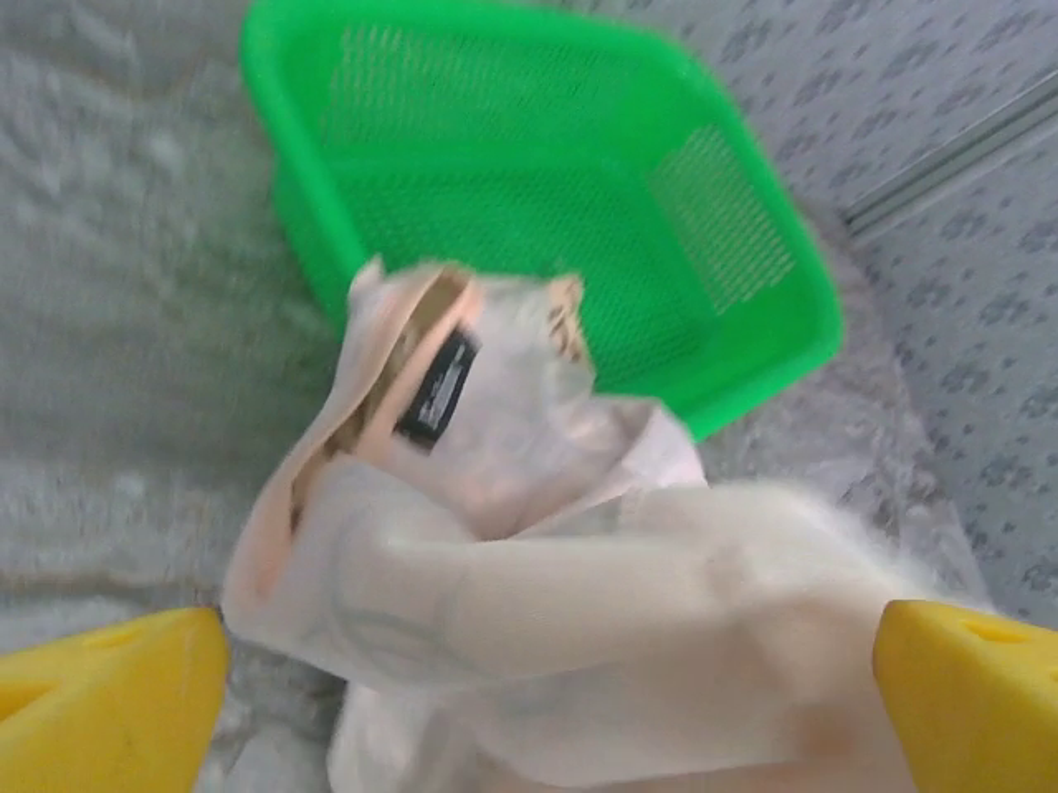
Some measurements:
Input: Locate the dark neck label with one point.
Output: (438, 384)
